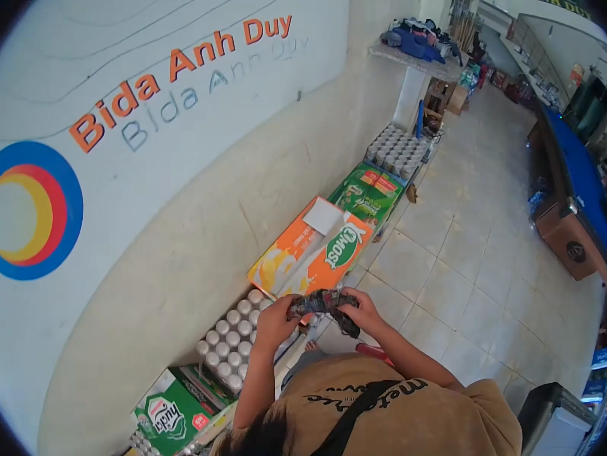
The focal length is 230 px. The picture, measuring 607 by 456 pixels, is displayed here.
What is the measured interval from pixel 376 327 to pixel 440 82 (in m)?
1.99

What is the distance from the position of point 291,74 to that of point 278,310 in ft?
1.53

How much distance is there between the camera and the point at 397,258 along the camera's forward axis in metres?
1.51

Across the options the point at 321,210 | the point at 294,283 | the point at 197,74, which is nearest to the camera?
the point at 197,74

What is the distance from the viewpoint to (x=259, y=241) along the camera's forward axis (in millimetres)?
739

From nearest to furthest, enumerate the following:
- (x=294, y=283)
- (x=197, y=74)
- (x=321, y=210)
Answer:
1. (x=197, y=74)
2. (x=294, y=283)
3. (x=321, y=210)

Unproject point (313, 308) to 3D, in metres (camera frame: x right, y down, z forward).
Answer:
(0.020, 0.165, 0.458)

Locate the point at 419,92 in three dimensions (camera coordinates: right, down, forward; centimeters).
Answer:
(64.1, -75.8, 102.0)

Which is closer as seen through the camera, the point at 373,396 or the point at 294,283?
the point at 373,396

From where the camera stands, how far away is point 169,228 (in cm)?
35.9

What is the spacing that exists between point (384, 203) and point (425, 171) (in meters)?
1.15

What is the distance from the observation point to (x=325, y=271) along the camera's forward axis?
31.08 inches

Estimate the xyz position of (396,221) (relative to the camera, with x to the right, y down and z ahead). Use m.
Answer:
(0.685, -0.050, 1.618)

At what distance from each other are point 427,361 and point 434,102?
6.812 feet

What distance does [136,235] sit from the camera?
28.6cm

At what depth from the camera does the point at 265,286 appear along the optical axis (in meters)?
0.76

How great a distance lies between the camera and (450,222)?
1.58m

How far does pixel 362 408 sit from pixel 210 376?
2.808 ft

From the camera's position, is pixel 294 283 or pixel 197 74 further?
pixel 294 283

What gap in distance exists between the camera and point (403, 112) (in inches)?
46.62

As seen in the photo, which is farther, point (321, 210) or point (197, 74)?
point (321, 210)

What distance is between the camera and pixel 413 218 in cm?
163.5

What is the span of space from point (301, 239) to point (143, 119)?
2.270 feet
